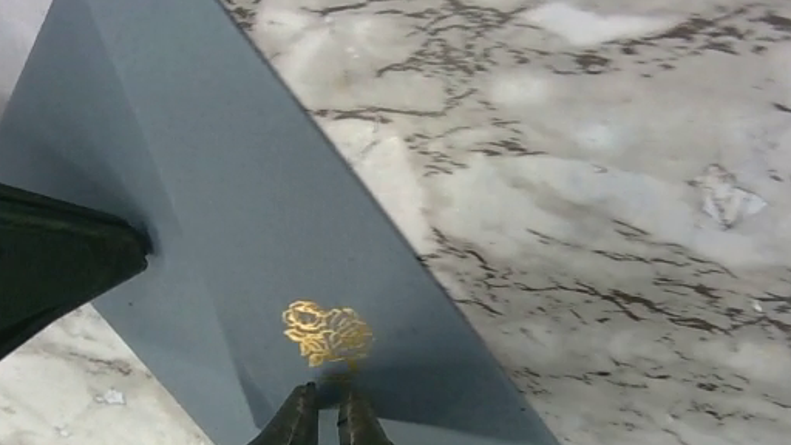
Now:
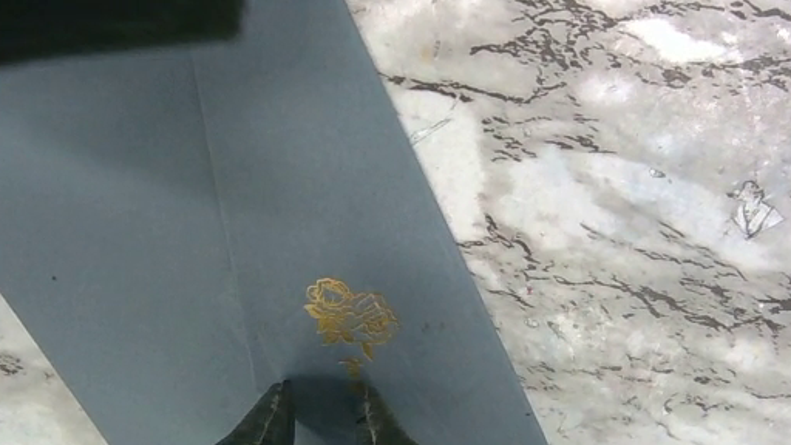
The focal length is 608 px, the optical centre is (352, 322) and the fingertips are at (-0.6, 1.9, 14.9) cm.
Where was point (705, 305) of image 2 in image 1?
[689, 306]
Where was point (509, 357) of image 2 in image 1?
[491, 362]
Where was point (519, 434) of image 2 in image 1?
[520, 436]
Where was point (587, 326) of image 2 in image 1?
[562, 332]
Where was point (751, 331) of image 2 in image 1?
[756, 333]
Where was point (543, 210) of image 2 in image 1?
[486, 219]
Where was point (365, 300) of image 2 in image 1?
[338, 316]
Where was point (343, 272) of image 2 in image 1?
[312, 293]
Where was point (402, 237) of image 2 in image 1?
[360, 256]
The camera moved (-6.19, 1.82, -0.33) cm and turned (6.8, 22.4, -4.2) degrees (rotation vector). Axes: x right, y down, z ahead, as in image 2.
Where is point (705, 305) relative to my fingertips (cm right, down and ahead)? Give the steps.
In image 1: (689, 306)
Lens distortion: small
With the camera's turn undone = (689, 306) rotated by (-6.8, -22.4, 4.2) degrees = (421, 391)
Parallax in x = 421 - 705 = -284 px
Pixels from centre = 421 - 352 = 69 px
Depth = (focal length * move right - pixels from centre * move ahead) / parallax = (608 * (-6.19) - 69 * (-0.33)) / (-284) = (-3763.52 - (-22.77)) / (-284) = -3740.75 / (-284) = 13.2 cm
Right of the camera = (x - centre x) * depth / focal length = (705 - 352) * 13.2 / 608 = 7.7 cm
Down from the camera = (y - centre y) * depth / focal length = (305 - 322) * 13.2 / 608 = -0.4 cm
From the fingertips = (right, down, depth) - fingertips = (7.7, -0.4, 13.2) - (-0.6, 1.9, 14.9) = (8.3, -2.3, -1.7) cm
Between the fingers? no
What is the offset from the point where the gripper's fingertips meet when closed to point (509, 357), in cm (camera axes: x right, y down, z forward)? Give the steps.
In image 1: (491, 362)
Lens distortion: small
With the camera's turn undone = (491, 362) rotated by (-6.8, -22.4, 4.2) degrees = (244, 437)
Parallax in x = 244 - 509 = -265 px
Pixels from centre = 244 - 352 = -108 px
Depth = (focal length * move right - pixels from centre * move ahead) / parallax = (608 * (-6.19) - (-108) * (-0.33)) / (-265) = (-3763.52 - 35.64) / (-265) = -3799.16 / (-265) = 14.3 cm
Right of the camera = (x - centre x) * depth / focal length = (509 - 352) * 14.3 / 608 = 3.7 cm
Down from the camera = (y - centre y) * depth / focal length = (357 - 322) * 14.3 / 608 = 0.8 cm
From the fingertips = (right, down, depth) - fingertips = (3.7, 0.8, 14.3) - (-0.6, 1.9, 14.9) = (4.3, -1.1, -0.6) cm
Between the fingers? maybe
